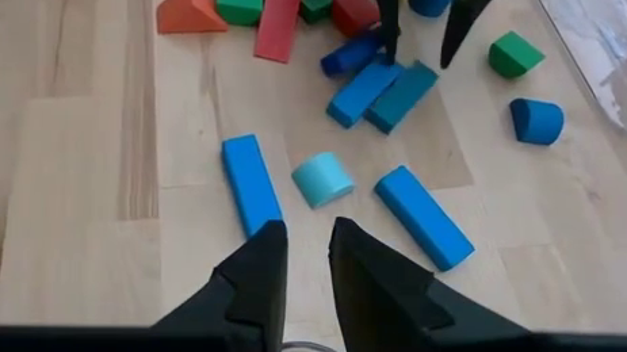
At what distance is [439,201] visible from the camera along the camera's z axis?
1.105 feet

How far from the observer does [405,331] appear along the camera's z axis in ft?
0.21

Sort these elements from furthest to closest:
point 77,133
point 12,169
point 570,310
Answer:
1. point 570,310
2. point 77,133
3. point 12,169

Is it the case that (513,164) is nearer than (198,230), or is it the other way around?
(198,230)

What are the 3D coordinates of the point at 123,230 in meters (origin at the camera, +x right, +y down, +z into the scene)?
(-0.123, 0.036, 0.275)

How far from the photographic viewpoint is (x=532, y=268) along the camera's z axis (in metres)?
0.33

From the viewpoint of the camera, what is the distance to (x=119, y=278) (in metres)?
0.26

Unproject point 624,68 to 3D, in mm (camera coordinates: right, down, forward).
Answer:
(298, -104, 447)

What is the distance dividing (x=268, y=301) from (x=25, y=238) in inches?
10.23

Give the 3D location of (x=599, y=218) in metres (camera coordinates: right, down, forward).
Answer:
(0.219, 0.032, 0.361)

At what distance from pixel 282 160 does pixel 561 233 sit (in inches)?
8.49

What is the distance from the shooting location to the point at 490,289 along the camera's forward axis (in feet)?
1.03

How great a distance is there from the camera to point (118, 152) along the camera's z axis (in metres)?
0.30

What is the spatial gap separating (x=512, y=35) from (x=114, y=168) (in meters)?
0.35

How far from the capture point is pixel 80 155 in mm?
290

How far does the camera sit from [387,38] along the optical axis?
0.35 metres

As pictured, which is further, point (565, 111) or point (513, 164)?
point (565, 111)

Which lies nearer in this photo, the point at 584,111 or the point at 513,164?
the point at 513,164

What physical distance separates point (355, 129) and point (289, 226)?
99mm

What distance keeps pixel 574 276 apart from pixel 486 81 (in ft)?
0.57

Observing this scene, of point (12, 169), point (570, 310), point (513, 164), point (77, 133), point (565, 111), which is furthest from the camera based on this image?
point (565, 111)

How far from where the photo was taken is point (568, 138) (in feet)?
1.29

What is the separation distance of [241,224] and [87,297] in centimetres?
10.4
